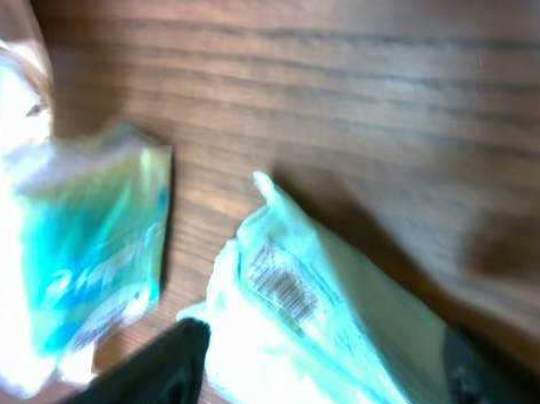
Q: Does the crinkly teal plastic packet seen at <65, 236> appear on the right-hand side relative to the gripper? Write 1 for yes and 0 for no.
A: 0
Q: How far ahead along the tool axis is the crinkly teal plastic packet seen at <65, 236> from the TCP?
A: ~13mm
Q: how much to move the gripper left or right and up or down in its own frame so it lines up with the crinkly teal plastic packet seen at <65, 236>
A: 70mm to the left and 22mm up
